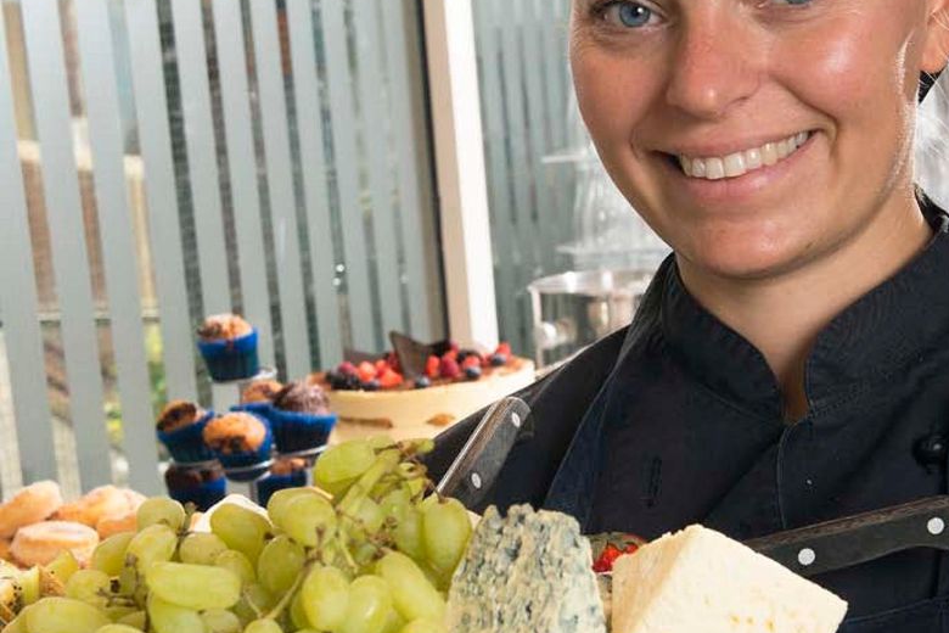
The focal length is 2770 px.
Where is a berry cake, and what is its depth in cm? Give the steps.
Pixel: (421, 391)
Edges: (330, 405), (534, 369)
Size in the image = √((534 − 330)² + (405 − 369)²) = 207 px
True size ≈ 14.1 cm
Distance = focal length × true size / size in the image = 2770 × 14.1 / 207 = 188.7 cm
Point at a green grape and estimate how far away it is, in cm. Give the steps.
Pixel: (194, 586)
Edges: (146, 576), (237, 593)
Size in the image = √((237 − 146)² + (593 − 576)²) = 93 px
True size ≈ 2.8 cm
Distance = focal length × true size / size in the image = 2770 × 2.8 / 93 = 83.4 cm
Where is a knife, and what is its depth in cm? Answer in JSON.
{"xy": [870, 536], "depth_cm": 92.3}
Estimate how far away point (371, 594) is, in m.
0.835
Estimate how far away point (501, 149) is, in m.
2.496
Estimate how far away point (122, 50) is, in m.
1.881
